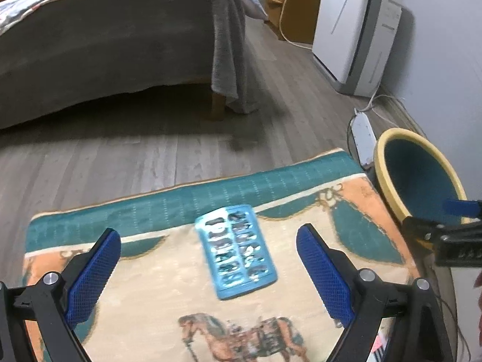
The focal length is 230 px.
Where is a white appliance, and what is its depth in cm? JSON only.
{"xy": [360, 9], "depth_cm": 58.1}
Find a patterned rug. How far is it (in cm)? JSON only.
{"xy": [159, 303], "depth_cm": 20.4}
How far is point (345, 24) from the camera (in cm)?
71.3
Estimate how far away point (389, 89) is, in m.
0.81
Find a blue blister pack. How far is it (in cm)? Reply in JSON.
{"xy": [239, 260], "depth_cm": 22.6}
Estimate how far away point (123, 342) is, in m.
0.17
